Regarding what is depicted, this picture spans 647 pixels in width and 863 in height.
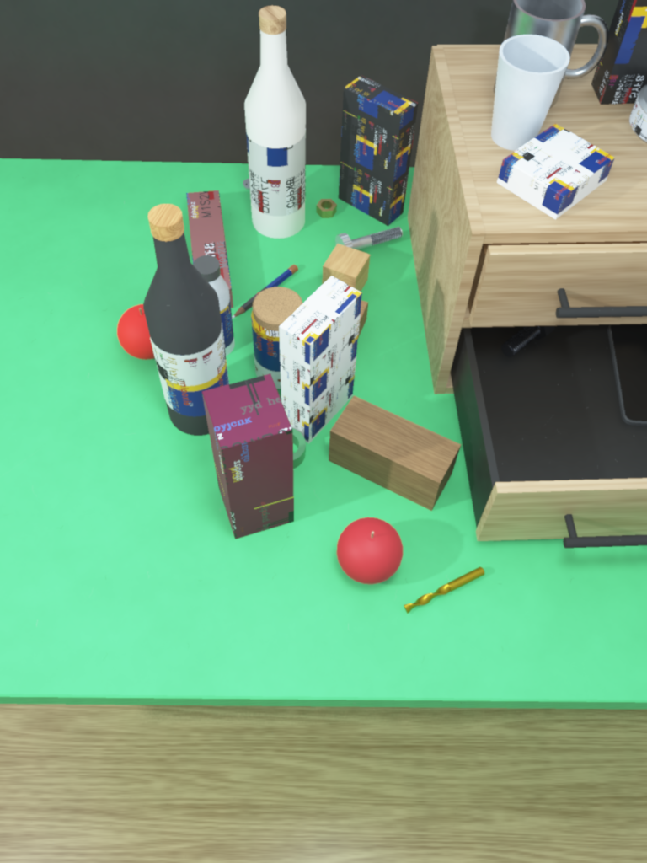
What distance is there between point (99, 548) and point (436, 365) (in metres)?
0.442

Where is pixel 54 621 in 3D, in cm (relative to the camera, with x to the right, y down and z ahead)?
(-27.4, 19.4, 81.2)

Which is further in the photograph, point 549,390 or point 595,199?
point 549,390

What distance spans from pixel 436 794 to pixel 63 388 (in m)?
1.016

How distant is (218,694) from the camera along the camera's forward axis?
77.5 cm

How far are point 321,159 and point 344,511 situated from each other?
2.596 ft

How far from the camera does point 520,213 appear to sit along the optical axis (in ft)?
2.568

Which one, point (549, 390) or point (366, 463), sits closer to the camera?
point (366, 463)

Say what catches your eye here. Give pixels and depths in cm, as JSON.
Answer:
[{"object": "nut", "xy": [326, 205], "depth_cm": 115.9}, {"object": "block", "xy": [347, 266], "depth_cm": 103.4}]

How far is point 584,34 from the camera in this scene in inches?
48.65

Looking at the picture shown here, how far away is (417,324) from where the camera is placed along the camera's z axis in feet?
3.426

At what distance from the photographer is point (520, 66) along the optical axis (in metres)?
0.812

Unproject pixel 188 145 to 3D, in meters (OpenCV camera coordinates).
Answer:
(-0.239, -0.505, 1.406)

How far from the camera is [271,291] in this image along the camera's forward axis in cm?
90.3

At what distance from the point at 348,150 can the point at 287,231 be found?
137 mm

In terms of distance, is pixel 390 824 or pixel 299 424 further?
pixel 390 824

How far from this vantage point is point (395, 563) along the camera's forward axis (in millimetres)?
807

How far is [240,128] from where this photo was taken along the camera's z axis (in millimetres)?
1378
